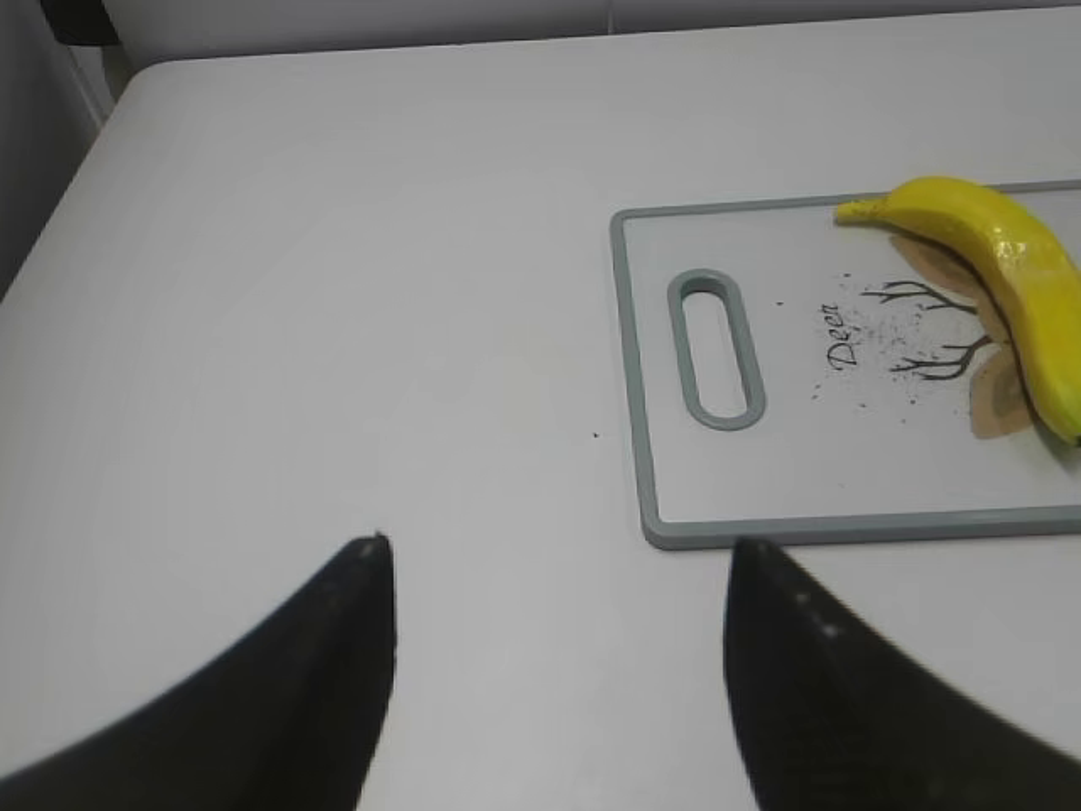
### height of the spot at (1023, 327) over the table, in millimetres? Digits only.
27

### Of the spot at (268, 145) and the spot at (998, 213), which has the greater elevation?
spot at (998, 213)

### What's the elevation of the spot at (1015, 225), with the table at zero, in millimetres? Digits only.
37

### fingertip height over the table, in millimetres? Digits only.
228

